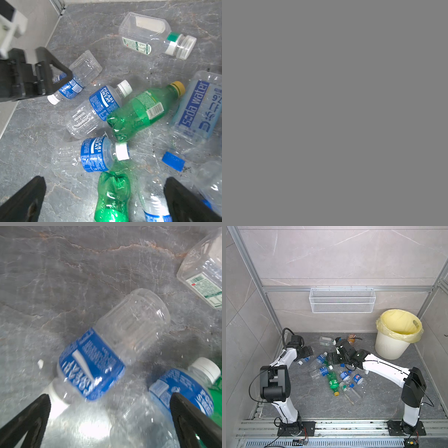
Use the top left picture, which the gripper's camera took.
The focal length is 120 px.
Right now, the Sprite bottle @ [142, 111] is 15.3cm from the gripper tips.
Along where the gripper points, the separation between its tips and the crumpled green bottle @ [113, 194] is 6.8cm.
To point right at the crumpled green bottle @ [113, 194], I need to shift 1.7cm to the right and 12.6cm down.
